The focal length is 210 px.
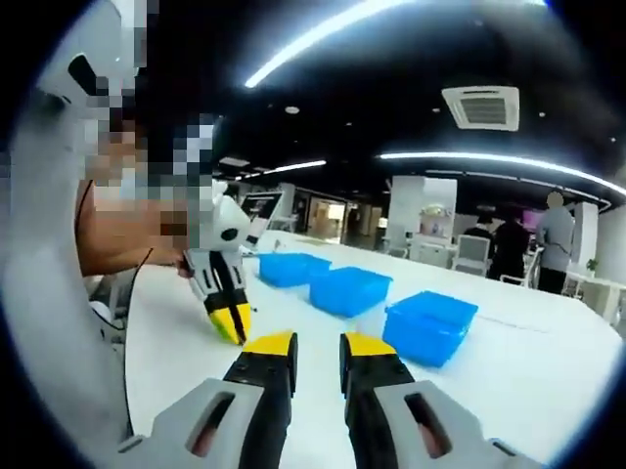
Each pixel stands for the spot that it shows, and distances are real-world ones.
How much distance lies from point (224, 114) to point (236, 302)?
13.008ft

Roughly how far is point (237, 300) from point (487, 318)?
1.698 feet

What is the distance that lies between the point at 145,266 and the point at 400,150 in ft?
14.002

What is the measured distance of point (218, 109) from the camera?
2.831 meters

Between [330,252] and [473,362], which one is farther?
[330,252]

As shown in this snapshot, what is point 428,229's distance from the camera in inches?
143.12

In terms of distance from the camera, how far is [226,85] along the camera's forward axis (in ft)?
7.123

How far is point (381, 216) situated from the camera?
14.649 feet

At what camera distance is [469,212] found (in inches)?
147.27

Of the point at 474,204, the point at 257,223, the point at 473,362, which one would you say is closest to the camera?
the point at 473,362

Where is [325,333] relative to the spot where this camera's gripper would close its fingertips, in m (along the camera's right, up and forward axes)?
(-0.001, -0.090, 0.155)

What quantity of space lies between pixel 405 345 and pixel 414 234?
158.62 inches

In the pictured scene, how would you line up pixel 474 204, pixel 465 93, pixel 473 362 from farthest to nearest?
pixel 474 204, pixel 465 93, pixel 473 362

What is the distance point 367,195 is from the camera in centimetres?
458.5

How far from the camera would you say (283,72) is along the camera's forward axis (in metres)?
1.945

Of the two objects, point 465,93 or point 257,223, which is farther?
point 465,93

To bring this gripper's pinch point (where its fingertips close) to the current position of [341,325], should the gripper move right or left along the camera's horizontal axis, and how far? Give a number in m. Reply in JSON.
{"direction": "right", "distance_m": 0.027}

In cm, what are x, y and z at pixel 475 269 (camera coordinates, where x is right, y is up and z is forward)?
(191.9, -40.3, 195.9)

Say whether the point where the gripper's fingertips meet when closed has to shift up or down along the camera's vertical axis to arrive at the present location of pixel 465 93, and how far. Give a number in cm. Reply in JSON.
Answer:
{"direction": "up", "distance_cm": 154.0}

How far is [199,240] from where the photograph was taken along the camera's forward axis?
0.219 m

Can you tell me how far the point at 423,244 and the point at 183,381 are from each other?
11.821 ft

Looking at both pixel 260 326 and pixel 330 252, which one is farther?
pixel 330 252

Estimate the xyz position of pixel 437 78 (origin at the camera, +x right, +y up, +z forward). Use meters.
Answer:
(1.274, 1.688, 1.435)

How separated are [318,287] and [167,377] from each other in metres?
0.304

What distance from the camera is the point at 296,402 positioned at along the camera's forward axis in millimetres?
145

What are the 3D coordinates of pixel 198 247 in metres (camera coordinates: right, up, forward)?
(-0.149, -0.014, 0.225)

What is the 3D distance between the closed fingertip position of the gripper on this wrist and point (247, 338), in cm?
16.9
